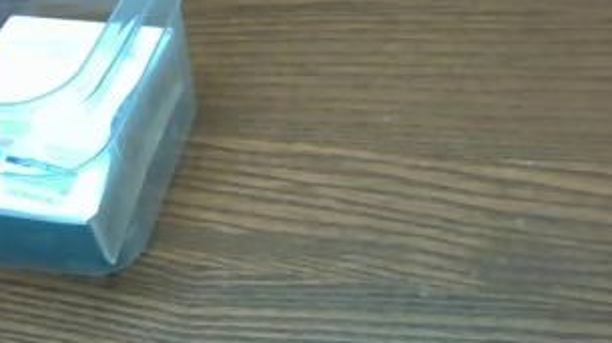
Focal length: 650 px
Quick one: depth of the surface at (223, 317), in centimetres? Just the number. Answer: 24.3
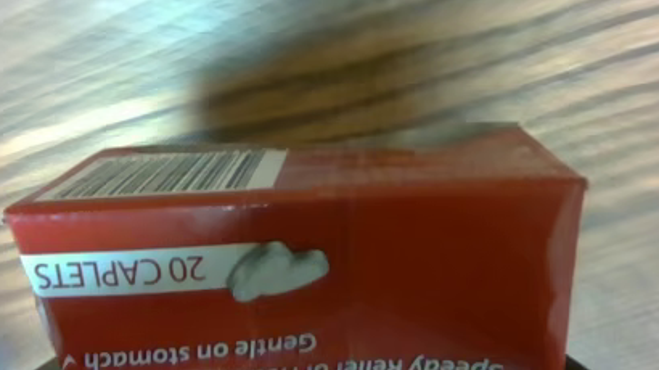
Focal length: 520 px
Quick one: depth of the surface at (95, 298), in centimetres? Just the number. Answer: 6.1
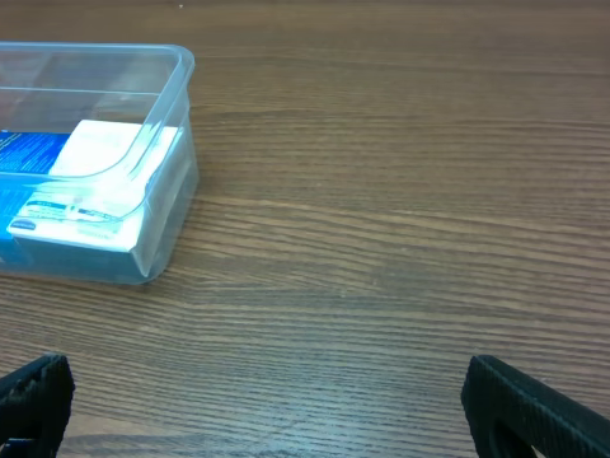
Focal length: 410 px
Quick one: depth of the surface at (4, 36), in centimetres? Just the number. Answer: 49.1
